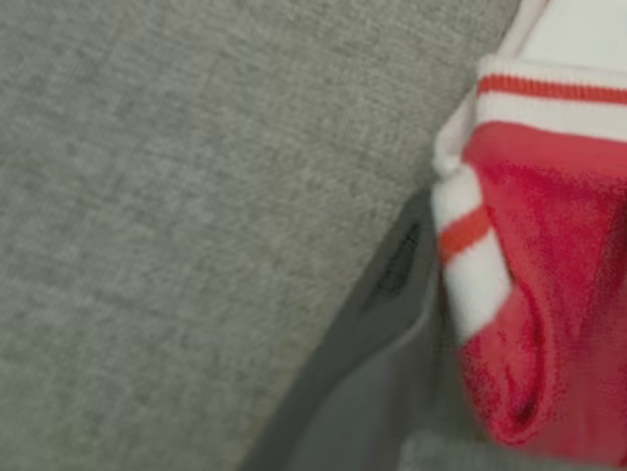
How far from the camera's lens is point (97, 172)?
0.099 meters

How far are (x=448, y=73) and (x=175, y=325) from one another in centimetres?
5.5

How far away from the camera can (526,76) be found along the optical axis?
0.352 feet

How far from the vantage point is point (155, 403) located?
0.093 meters

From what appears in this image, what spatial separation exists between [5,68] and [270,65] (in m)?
0.032

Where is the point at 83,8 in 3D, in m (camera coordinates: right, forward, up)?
(-0.029, 0.105, 0.030)

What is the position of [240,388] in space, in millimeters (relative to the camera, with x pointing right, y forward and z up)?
(-8, 95, -18)

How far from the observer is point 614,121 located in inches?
4.15

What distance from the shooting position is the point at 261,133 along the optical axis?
105mm

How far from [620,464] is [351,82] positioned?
0.068m

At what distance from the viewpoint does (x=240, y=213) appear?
0.101 m

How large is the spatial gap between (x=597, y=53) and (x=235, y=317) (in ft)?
0.236

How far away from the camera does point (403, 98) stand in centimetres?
11.1

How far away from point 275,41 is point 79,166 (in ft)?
0.103

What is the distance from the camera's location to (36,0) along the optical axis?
4.09 inches

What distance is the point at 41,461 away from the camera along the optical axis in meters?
0.089

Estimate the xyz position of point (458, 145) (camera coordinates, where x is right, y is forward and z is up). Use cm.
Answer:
(2.1, 10.7, 1.3)
